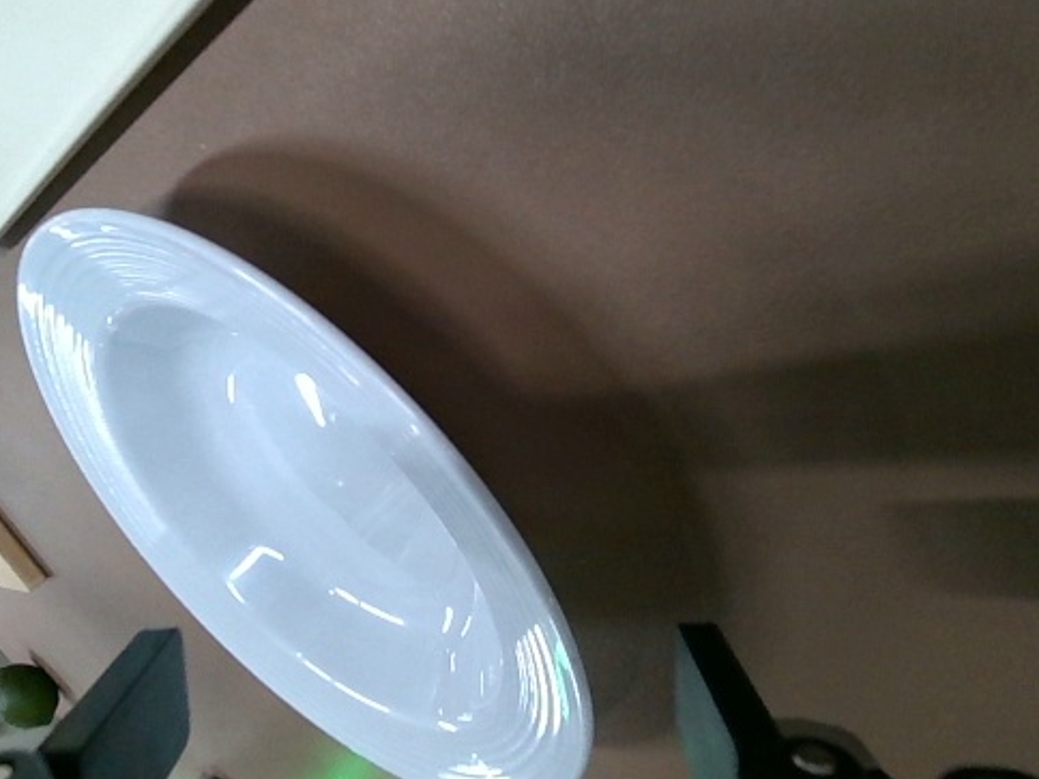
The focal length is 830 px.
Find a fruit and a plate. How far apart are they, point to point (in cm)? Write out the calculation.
Fruit: at (22, 696), depth ≈ 95.4 cm
Plate: at (275, 477), depth ≈ 29.3 cm
Gap across the image ≈ 59.3 cm
Depth gap = 95.4 - 29.3 = 66.1 cm
Distance = √(gap across the image² + depth gap²) = √(59.3² + 66.1²) = 88.8 cm
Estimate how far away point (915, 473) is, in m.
0.146
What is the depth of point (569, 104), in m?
0.147
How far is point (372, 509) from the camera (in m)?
0.266
